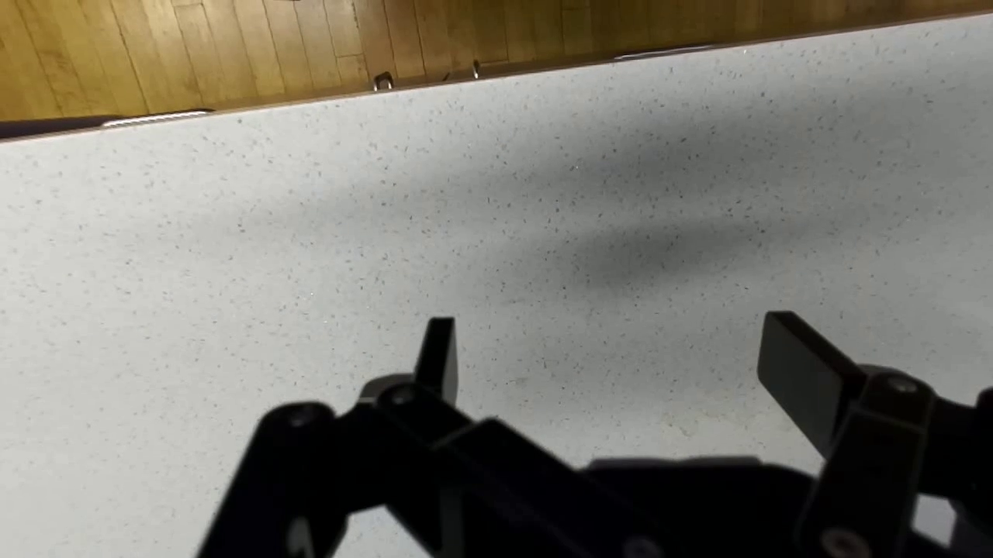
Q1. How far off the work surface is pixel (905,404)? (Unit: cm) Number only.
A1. 30.1

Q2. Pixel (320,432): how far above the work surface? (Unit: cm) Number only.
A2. 30.2

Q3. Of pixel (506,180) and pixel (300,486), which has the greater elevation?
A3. pixel (300,486)

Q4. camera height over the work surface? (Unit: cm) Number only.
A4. 38.5

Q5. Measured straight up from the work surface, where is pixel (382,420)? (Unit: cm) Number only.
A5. 29.5

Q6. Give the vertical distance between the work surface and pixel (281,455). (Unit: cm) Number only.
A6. 30.9

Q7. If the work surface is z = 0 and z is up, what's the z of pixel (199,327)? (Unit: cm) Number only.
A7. 0.0

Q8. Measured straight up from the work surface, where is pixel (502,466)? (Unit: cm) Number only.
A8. 31.7

